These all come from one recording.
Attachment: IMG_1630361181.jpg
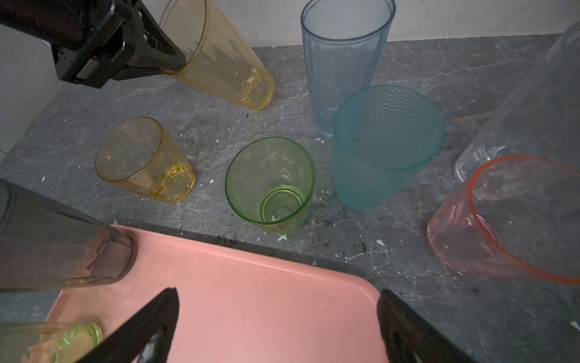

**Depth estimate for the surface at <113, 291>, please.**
25.5 cm

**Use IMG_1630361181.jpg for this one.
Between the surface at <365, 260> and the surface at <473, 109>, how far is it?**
25.3 cm

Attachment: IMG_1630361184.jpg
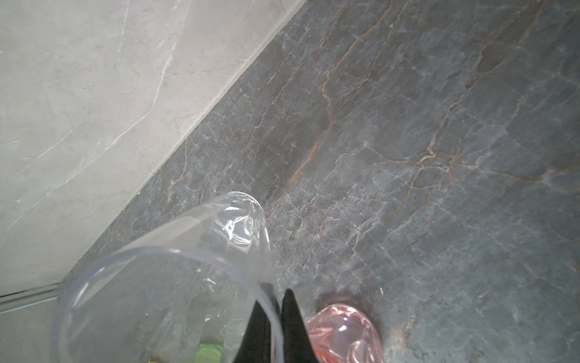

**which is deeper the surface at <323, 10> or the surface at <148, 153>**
The surface at <148, 153>

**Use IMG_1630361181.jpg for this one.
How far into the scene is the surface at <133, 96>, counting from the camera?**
42.4 cm

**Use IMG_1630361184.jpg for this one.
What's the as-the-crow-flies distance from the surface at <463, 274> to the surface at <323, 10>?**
28.0 cm

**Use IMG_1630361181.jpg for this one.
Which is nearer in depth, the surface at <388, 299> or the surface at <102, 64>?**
The surface at <388, 299>

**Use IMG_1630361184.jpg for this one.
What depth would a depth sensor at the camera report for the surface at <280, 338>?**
6.6 cm

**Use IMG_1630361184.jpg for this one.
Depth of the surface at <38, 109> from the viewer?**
23.8 cm

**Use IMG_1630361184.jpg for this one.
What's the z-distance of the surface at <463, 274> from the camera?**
15.8 cm

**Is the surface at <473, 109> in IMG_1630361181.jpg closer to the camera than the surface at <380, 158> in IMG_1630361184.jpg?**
No

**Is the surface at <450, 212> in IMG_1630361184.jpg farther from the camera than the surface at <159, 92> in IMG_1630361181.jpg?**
No

